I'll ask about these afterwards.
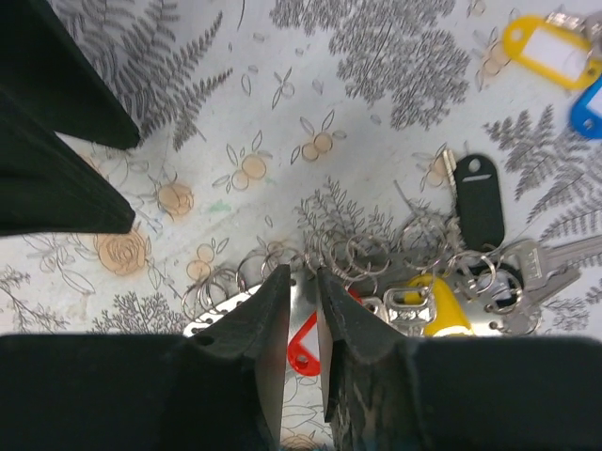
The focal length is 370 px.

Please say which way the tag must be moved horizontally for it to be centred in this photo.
left
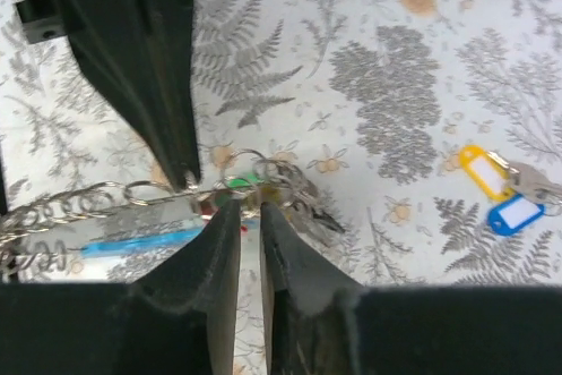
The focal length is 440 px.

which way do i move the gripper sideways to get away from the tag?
left
